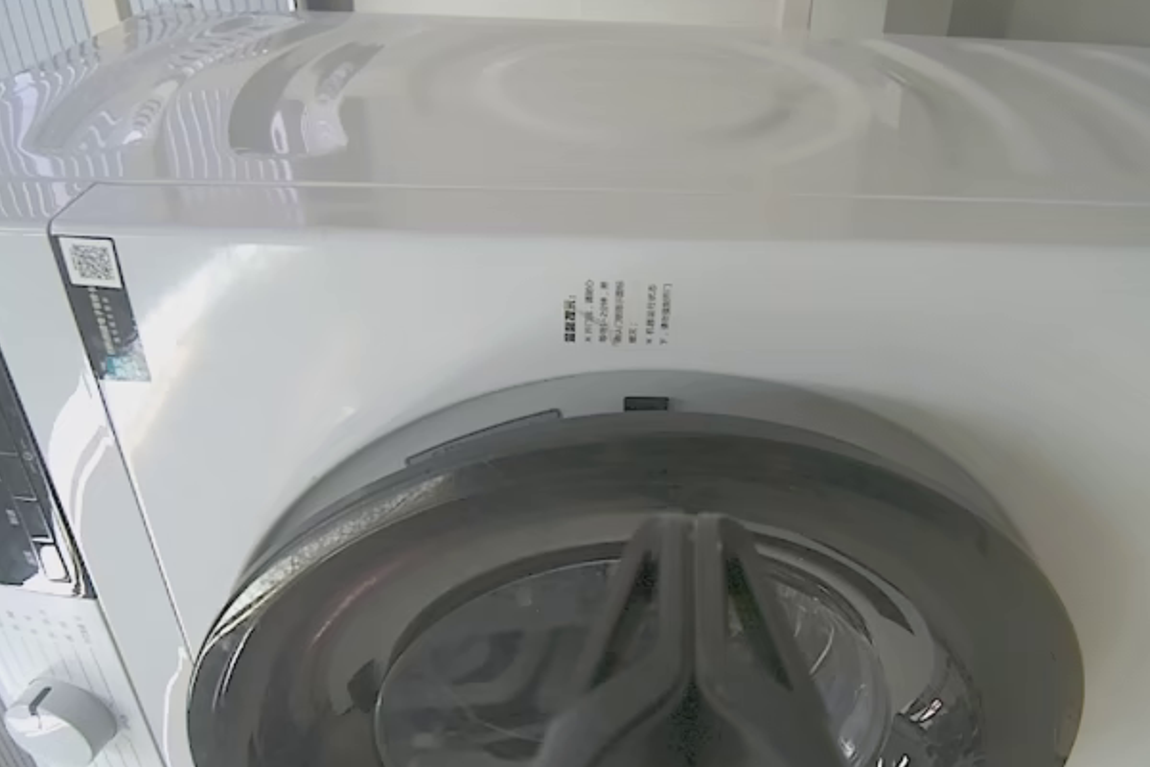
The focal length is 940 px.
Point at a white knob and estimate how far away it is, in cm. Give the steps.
Pixel: (58, 720)
Edge pixels: (25, 689), (93, 757)
Apparent size = √((93 − 25)² + (757 − 689)²) = 96 px
Physical size ≈ 5.4 cm
Depth = focal length × physical size / apparent size = 940 × 5.4 / 96 = 52.9 cm
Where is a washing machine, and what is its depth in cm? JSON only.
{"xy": [330, 302], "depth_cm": 40.0}
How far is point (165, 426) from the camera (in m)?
0.427
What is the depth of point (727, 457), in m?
0.408
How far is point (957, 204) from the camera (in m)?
0.448
